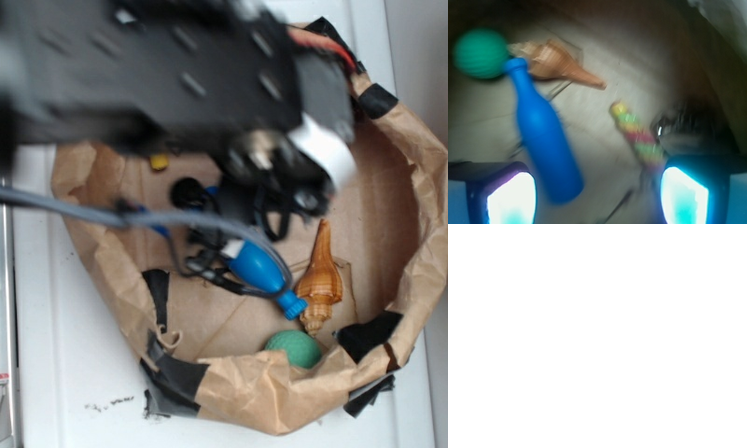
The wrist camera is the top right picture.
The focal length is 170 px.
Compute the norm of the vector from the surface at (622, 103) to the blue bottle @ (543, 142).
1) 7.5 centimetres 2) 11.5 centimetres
1)
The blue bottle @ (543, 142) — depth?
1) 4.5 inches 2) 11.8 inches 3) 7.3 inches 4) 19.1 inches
1)
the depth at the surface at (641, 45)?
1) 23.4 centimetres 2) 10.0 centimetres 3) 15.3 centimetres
3)
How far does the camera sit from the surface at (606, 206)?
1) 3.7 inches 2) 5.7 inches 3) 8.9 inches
2)
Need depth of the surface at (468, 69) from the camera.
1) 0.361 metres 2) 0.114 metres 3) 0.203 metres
2)
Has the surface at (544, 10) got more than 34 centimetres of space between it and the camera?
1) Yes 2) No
2)
